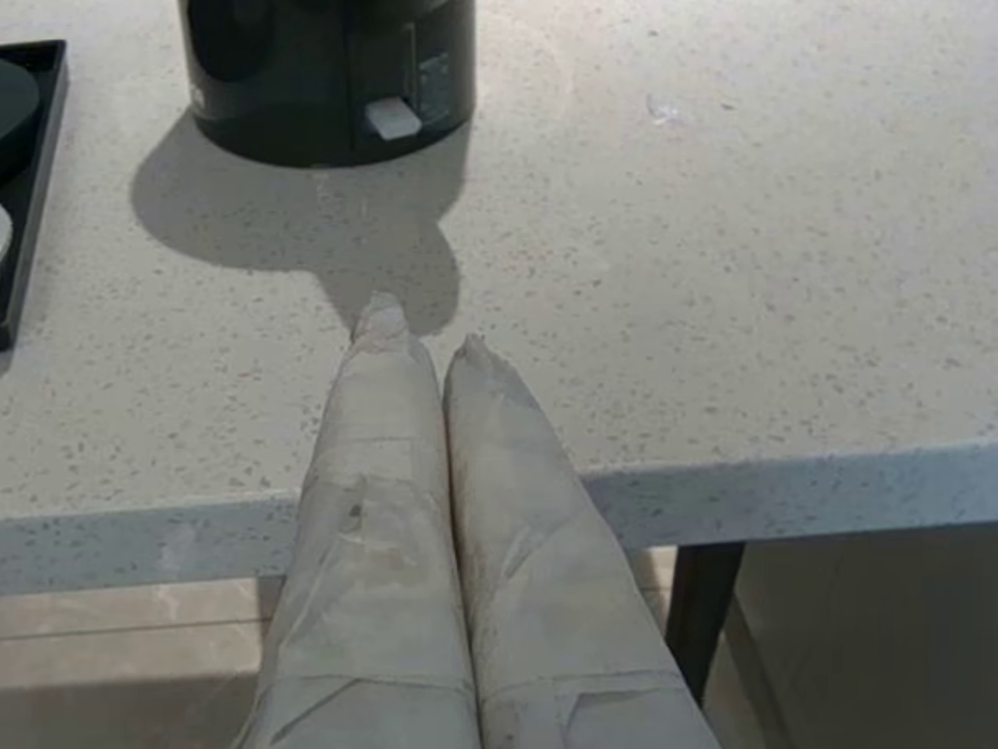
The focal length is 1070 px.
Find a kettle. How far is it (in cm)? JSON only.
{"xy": [322, 4], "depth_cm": 38.8}
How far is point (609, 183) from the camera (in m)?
0.400
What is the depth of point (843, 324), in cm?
33.1
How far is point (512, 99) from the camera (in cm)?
44.9
